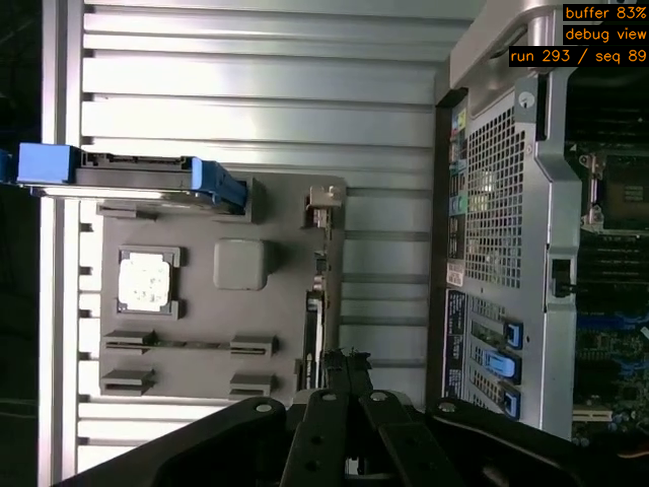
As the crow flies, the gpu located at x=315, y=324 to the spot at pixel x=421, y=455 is 21.2cm.
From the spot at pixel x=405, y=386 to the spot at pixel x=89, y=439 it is 30.1cm.
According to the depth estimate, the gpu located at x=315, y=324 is 28.8cm from the camera.
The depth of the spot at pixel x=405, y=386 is 37.2cm.
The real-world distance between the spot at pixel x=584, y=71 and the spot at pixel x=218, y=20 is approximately 32.2cm.
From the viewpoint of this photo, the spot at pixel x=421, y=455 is 7.8cm away.
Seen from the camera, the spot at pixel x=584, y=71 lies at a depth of 33.2cm.
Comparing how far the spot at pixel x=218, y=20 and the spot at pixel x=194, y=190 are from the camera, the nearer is the spot at pixel x=194, y=190.
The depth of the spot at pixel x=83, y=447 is 37.1cm.
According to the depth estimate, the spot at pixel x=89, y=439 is 37.1cm from the camera.
